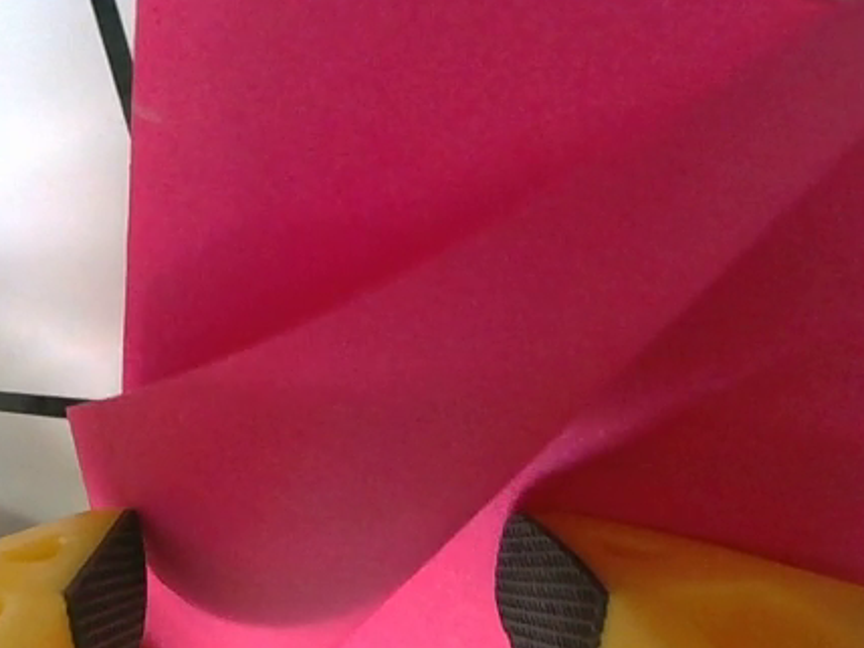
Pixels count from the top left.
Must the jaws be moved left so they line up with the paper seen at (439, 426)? No
